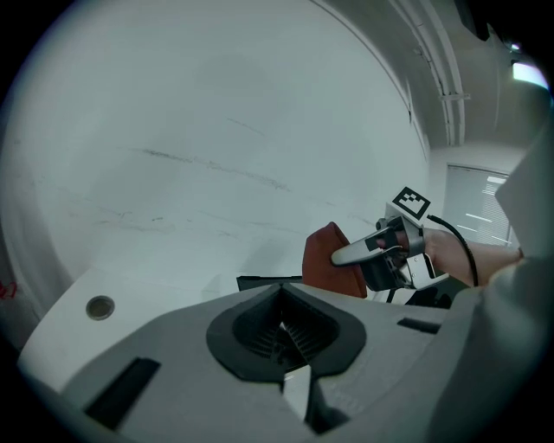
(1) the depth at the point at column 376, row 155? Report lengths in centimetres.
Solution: 46.6 centimetres
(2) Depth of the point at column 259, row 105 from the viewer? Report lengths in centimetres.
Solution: 24.5 centimetres
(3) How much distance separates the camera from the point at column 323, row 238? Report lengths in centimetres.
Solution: 22.0 centimetres
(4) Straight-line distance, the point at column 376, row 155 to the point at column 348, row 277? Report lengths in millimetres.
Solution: 577 millimetres
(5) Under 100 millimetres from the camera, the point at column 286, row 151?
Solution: No
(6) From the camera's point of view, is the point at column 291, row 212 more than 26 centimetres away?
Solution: Yes
